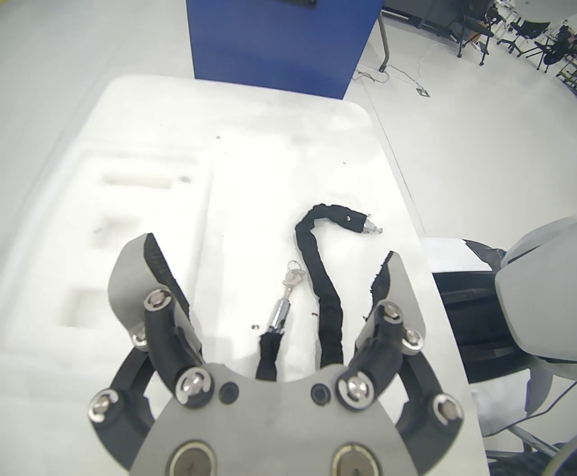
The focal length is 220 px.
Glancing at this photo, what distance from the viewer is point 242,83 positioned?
558 millimetres

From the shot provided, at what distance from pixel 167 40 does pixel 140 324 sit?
2.463 metres

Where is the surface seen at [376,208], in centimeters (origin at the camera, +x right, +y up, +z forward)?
(18.5, 6.1, 39.3)

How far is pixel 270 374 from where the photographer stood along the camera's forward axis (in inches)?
9.22

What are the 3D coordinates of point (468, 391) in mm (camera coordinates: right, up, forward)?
(258, -200, 266)

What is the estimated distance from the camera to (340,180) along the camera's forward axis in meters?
0.411

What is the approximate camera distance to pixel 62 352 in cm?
19.4

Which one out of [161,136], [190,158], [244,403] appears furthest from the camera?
[161,136]

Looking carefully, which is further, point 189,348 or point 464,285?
point 464,285

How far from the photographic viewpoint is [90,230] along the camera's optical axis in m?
0.258

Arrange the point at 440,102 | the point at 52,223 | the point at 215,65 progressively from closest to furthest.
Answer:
the point at 52,223 → the point at 215,65 → the point at 440,102

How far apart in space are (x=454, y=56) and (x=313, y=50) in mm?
3997

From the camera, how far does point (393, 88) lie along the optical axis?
1.942 meters

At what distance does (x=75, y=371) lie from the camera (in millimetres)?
187

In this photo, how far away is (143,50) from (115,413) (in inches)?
92.24

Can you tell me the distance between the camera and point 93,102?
1.221 m

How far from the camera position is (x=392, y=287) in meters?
0.097

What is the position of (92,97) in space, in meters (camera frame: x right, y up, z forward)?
(-1.134, 0.893, 1.239)

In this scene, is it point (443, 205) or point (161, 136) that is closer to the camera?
point (161, 136)

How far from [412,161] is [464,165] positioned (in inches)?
20.48

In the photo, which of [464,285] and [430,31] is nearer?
[464,285]

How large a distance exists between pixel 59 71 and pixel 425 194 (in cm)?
261.6

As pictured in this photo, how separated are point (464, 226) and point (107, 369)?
1.769 metres
